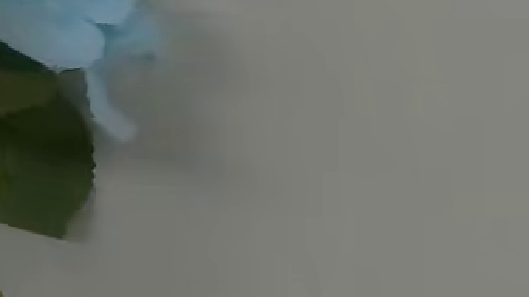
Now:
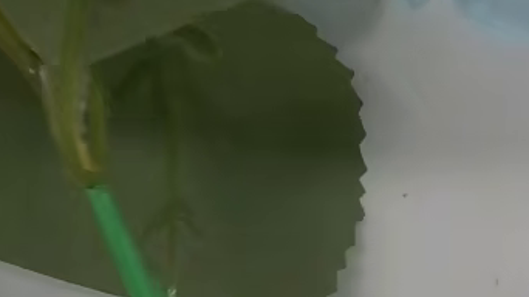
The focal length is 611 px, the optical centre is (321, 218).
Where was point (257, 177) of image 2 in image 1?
[42, 163]
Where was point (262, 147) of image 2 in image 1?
[44, 150]
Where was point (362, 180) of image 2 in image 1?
[93, 169]
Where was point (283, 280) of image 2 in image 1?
[54, 214]
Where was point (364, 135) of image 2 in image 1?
[93, 148]
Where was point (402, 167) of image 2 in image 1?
[112, 165]
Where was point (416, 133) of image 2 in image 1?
[119, 150]
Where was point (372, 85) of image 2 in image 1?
[97, 125]
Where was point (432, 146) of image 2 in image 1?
[126, 156]
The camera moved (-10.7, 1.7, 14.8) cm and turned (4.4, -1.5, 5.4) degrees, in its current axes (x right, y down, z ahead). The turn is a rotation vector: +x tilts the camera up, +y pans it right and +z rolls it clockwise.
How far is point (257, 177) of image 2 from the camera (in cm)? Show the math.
In image 1: (42, 163)
Lens distortion: small
Corrected for the turn = (42, 163) rotated by (-4.4, 1.5, -5.4) degrees = (60, 236)
Disparity in x = 60 - 257 = -197 px
Pixels from centre = 60 - 321 = -261 px
Depth = (focal length * move right - pixels from centre * move ahead) / disparity = (611 * (-10.7) - (-261) * 14.8) / (-197) = (-6537.7 - (-3862.8)) / (-197) = -2674.9 / (-197) = 13.6 cm
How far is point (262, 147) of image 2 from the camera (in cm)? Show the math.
In image 1: (44, 150)
Lens distortion: small
Corrected for the turn = (44, 150) rotated by (-4.4, 1.5, -5.4) degrees = (61, 223)
Disparity in x = 61 - 262 = -201 px
Pixels from centre = 61 - 321 = -260 px
Depth = (focal length * move right - pixels from centre * move ahead) / disparity = (611 * (-10.7) - (-260) * 14.8) / (-201) = (-6537.7 - (-3848)) / (-201) = -2689.7 / (-201) = 13.4 cm
